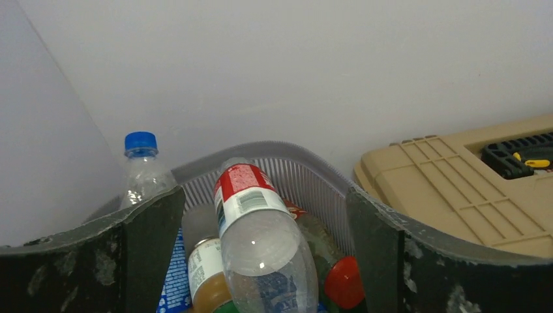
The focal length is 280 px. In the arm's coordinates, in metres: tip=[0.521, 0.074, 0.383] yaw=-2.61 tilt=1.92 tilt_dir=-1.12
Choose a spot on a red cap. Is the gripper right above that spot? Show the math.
Red cap: pixel (344, 291)
Spot straight below the gripper: (291, 282)
Gap right in the image ≈ 0.035 m
Gap up in the image ≈ 0.024 m, ignoring height (the point only appears below the landing spot because of the viewpoint)
Image right, in the arm's axes = (cos(yaw), sin(yaw)) = (cos(-2.61), sin(-2.61)) = (-0.862, -0.507)
Image up, in the arm's axes = (-sin(yaw), cos(yaw)) = (0.507, -0.862)
Move = gap right × image right + gap up × image up = 0.035 × (-0.862, -0.507) + 0.024 × (0.507, -0.862) = (-0.018, -0.038) m
Target = tip + move = (0.521, 0.074) + (-0.018, -0.038) = (0.503, 0.036) m
Length of the move = √((-0.018)² + (-0.038)²) = 0.042 m
Lined up (within 0.02 m)? 0.042 ≥ 0.02, so no
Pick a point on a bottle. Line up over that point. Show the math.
Bottle: pixel (267, 259)
Spot straight below the gripper: (291, 282)
Gap right in the image ≈ -0.014 m
Gap up in the image ≈ 0.010 m
Image right, in the arm's axes = (cos(yaw), sin(yaw)) = (cos(-2.61), sin(-2.61)) = (-0.862, -0.507)
Image up, in the arm's axes = (-sin(yaw), cos(yaw)) = (0.507, -0.862)
Move = gap right × image right + gap up × image up = -0.014 × (-0.862, -0.507) + 0.010 × (0.507, -0.862) = (0.017, -0.002) m
Target = tip + move = (0.521, 0.074) + (0.017, -0.002) = (0.538, 0.072) m
Length of the move = √(0.017² + (-0.002)²) = 0.017 m
Lined up to begin with (within 0.02 m)? 0.017 < 0.02, so yes
